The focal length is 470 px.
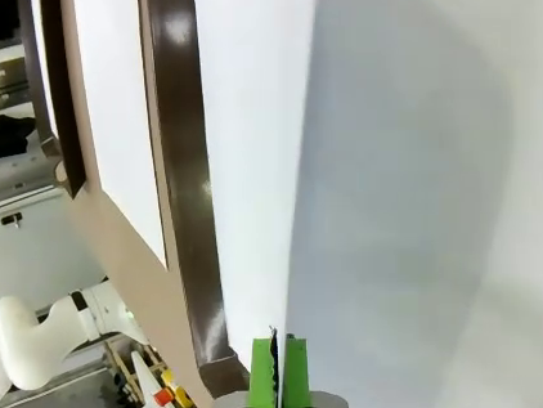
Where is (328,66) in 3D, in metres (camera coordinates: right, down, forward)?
(0.021, -0.052, 0.169)

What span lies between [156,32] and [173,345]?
15.49 inches

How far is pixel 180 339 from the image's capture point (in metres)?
0.480

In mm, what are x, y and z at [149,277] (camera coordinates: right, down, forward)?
(-137, 82, 509)

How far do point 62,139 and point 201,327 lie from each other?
424 millimetres

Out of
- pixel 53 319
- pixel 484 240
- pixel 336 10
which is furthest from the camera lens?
pixel 53 319

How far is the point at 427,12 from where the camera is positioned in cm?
12.6

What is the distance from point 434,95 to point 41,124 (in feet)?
2.854

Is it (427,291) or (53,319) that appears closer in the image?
(427,291)

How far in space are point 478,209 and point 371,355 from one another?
0.302 ft

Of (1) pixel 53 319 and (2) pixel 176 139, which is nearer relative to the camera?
(2) pixel 176 139

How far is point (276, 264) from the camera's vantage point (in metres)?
0.244

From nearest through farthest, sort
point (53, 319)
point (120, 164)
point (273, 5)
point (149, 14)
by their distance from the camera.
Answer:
point (273, 5) → point (149, 14) → point (120, 164) → point (53, 319)

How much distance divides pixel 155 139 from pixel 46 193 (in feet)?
14.716

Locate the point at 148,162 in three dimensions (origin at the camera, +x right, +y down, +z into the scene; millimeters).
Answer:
(-106, -36, 392)

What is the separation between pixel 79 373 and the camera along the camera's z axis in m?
4.203

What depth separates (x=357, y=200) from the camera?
0.179 m

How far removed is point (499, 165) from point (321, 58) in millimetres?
79

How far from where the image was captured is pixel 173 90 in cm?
25.0

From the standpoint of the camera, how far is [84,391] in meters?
4.029

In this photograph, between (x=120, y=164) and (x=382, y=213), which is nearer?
(x=382, y=213)

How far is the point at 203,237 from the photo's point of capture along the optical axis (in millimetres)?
293

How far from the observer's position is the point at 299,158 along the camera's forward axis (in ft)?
0.660
